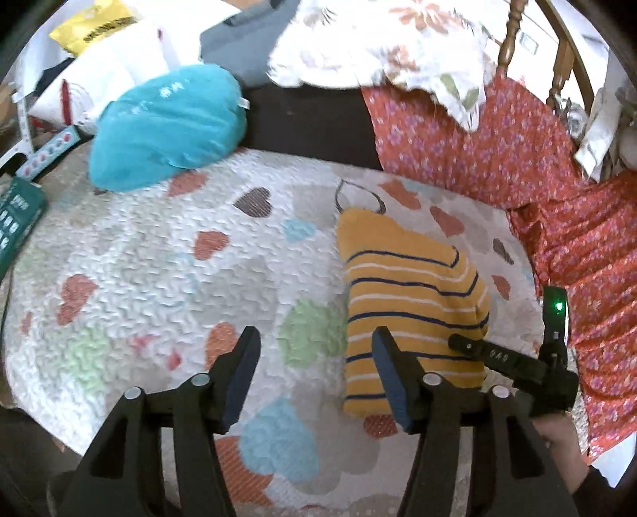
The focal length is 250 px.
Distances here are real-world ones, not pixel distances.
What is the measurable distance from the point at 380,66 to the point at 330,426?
1.855ft

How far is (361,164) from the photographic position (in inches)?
21.96

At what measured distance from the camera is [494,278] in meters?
0.406

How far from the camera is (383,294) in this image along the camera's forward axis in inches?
10.01

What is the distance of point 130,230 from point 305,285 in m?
0.320

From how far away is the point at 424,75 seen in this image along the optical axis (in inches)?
12.12

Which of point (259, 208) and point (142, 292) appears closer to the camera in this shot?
point (142, 292)

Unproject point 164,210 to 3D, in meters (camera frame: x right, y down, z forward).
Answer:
(-0.276, -0.104, 0.373)

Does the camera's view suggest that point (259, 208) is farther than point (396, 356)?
Yes

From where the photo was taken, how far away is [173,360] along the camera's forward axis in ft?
0.754

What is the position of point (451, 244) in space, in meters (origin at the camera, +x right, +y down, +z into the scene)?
(0.266, -0.046, 0.430)

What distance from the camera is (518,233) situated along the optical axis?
52.0 centimetres

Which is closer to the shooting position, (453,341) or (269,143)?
(453,341)

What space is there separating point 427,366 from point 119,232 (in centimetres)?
50.1

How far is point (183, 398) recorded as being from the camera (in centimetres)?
6.2

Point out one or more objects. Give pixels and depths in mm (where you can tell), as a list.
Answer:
- green box [16,223]
- white floral cloth [382,44]
- teal cushion [167,123]: 341 mm
- white quilt [167,278]: 298 mm
- small yellow garment [410,302]: 249 mm

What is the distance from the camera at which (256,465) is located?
180mm

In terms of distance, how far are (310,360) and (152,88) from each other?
57.0 cm
